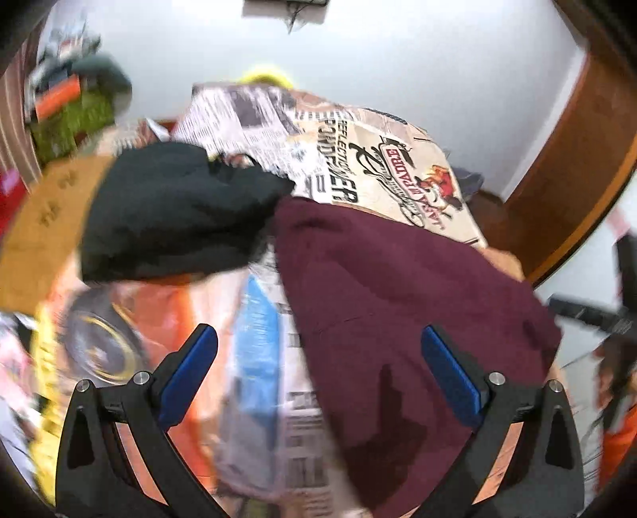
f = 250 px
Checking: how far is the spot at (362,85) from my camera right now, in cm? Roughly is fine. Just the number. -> 112
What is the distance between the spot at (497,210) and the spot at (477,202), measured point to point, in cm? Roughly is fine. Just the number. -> 29
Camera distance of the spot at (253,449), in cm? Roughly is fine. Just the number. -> 15
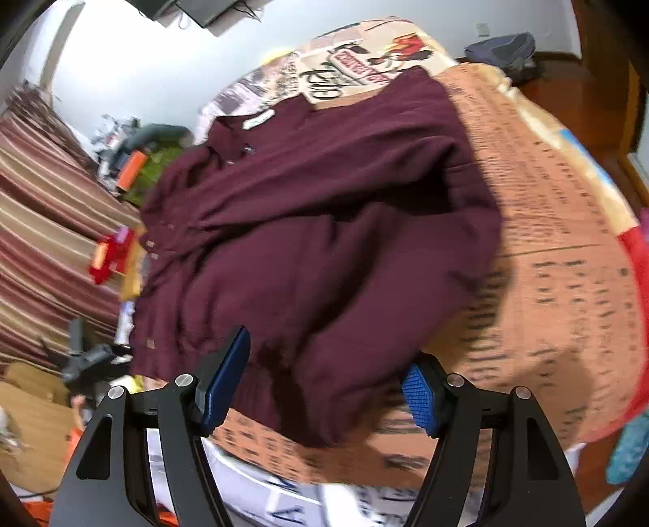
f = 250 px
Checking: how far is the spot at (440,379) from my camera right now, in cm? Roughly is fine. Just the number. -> 7
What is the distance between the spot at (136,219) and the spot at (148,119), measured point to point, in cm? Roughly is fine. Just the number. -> 81
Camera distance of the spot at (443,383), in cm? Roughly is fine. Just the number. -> 7
